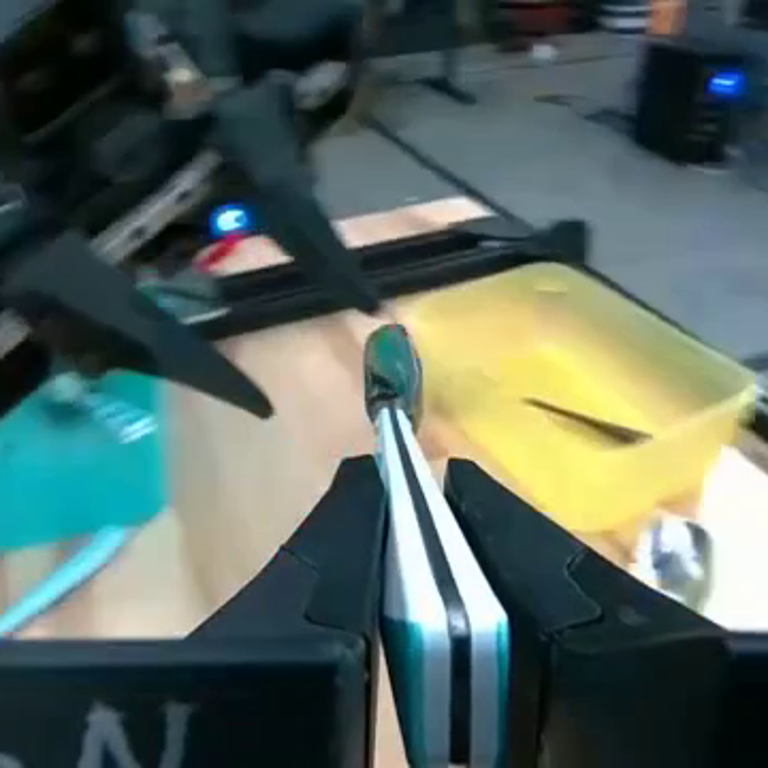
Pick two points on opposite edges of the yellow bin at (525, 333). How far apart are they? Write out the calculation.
Real size ≈ 20.1 cm
Edges: (429, 297), (702, 479)
Apparent size = √((702 - 429)² + (479 - 297)²) = 328 px
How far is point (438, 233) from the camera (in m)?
0.674
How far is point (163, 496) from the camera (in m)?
0.403
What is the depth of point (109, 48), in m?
0.209
